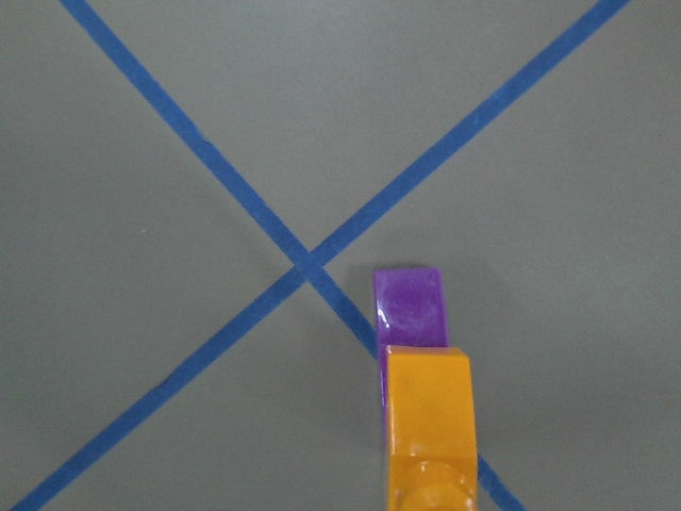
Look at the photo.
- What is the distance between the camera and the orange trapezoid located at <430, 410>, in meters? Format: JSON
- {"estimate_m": 0.171}
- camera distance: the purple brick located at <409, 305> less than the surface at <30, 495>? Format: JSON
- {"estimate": true}
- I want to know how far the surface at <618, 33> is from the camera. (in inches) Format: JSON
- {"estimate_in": 9.3}
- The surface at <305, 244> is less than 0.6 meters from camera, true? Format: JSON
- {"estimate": true}
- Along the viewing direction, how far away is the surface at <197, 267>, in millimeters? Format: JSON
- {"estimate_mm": 248}
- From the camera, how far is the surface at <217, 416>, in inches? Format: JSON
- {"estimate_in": 9.8}
